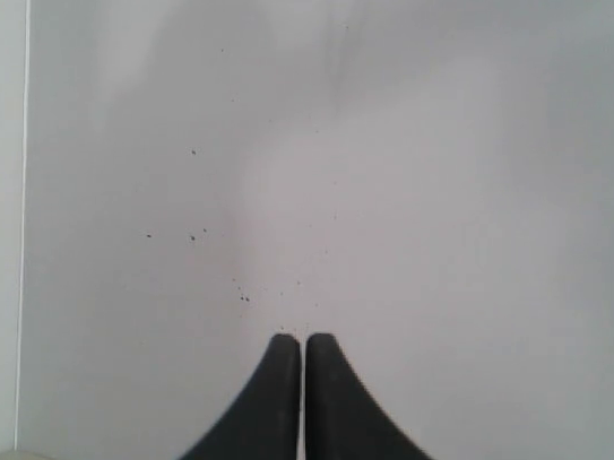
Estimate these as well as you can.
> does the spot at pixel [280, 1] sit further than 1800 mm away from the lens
No.
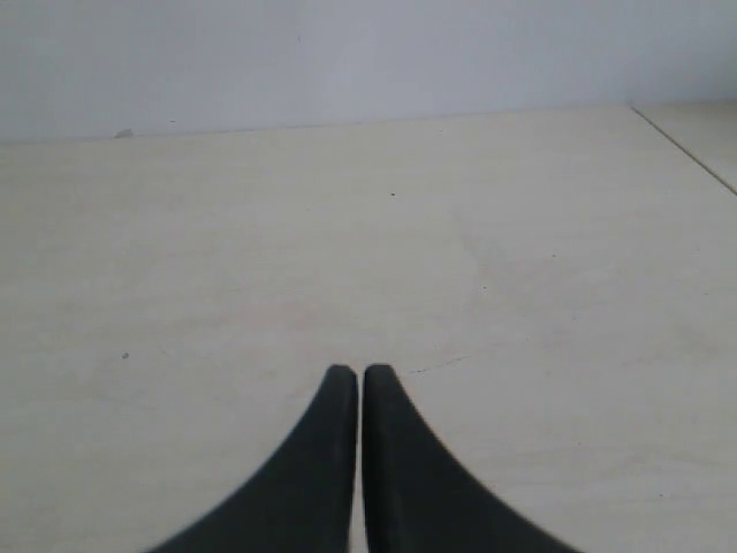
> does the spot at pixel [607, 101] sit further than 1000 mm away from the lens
No.
